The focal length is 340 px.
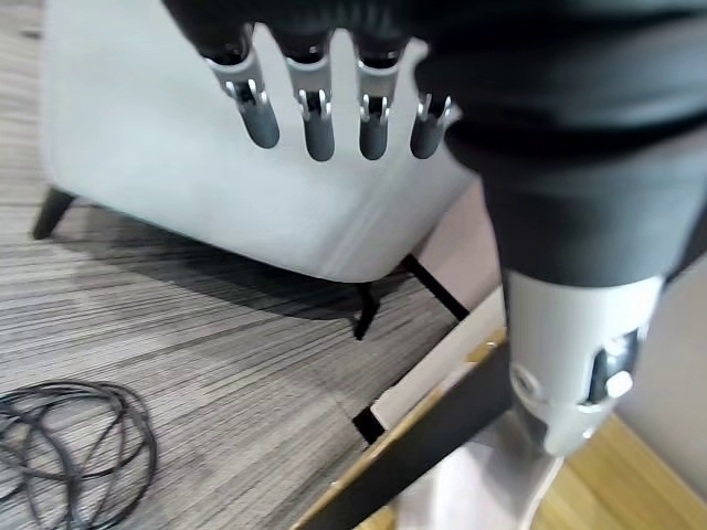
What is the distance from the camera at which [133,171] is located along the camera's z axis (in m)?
0.442

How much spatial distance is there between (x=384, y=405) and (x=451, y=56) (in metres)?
0.604

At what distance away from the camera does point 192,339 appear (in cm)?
54.0

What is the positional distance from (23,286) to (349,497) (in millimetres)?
527

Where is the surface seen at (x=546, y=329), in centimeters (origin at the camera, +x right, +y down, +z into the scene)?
(3.9, 0.9, 7.3)

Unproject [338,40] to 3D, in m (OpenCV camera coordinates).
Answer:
(-0.024, -0.274, 0.386)

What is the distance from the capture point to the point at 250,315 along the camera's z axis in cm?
63.4

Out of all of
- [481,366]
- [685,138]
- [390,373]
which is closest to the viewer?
[685,138]

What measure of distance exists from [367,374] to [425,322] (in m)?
0.314

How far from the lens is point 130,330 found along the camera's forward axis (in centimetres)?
50.0

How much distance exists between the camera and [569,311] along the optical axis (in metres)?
0.067

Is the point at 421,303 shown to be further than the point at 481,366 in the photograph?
Yes

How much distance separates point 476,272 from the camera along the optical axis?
3.464 feet

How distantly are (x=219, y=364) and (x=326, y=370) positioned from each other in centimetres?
19.2

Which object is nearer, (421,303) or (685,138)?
(685,138)

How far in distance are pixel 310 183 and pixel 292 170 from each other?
0.031m

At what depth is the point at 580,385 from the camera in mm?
79

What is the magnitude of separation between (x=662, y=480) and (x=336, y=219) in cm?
48.9

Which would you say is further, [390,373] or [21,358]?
[390,373]

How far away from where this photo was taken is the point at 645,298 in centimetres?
6.4

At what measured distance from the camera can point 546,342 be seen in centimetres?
7.5

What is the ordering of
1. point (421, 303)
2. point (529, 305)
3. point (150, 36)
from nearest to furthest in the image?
point (529, 305), point (150, 36), point (421, 303)

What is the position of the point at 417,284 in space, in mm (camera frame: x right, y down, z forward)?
(180, -3, 1093)
